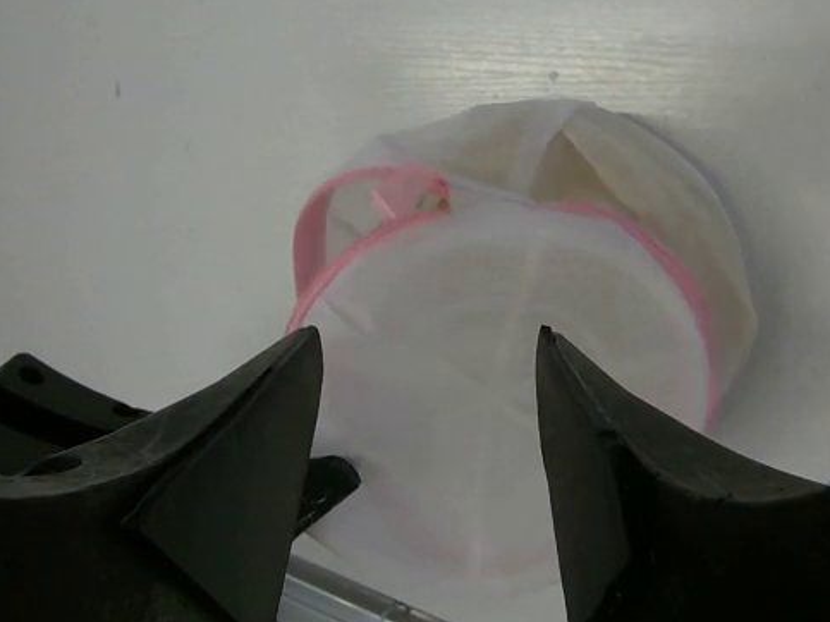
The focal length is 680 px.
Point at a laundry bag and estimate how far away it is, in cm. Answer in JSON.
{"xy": [488, 224], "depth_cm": 21.0}
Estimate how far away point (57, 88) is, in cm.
51.0
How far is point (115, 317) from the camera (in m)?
0.52
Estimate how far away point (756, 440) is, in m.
0.30
